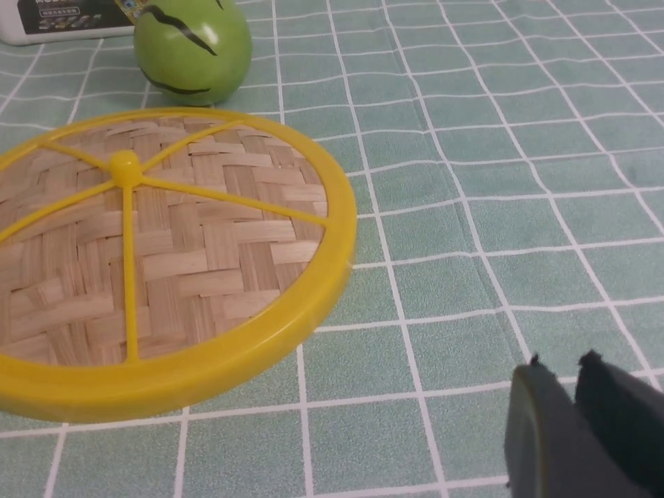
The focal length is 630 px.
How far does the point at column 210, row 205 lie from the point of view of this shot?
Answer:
30.5 cm
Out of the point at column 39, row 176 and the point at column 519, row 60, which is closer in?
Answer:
the point at column 39, row 176
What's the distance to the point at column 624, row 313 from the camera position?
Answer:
28.6 cm
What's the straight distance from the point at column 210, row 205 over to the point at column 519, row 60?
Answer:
28.5 cm
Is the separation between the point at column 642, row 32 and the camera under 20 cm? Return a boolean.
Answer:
false
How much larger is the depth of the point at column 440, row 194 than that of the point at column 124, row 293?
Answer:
8.6 cm
